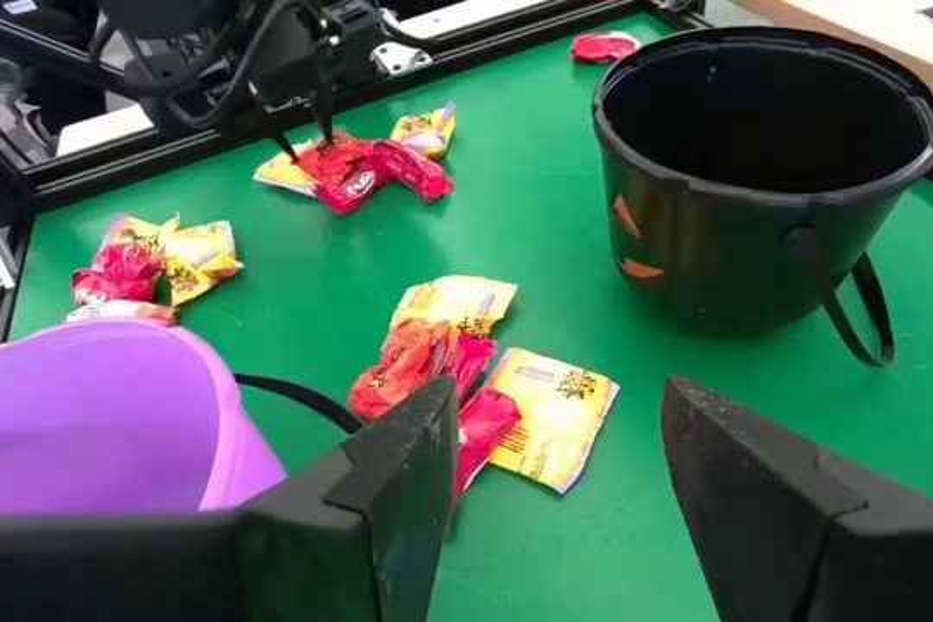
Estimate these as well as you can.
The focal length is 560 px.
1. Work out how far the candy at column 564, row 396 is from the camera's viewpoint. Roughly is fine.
Approximately 34 cm.
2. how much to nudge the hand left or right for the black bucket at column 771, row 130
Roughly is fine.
Something like 17 cm right.
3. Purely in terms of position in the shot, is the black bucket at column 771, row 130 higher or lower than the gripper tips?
The black bucket at column 771, row 130 is higher in the shot.
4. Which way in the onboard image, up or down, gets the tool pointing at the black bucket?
Nudge it up.
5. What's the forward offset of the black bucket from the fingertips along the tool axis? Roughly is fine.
Approx. 31 cm.
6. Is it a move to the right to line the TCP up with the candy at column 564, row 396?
yes
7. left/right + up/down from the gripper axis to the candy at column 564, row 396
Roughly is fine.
The gripper should go 2 cm right and 12 cm down.
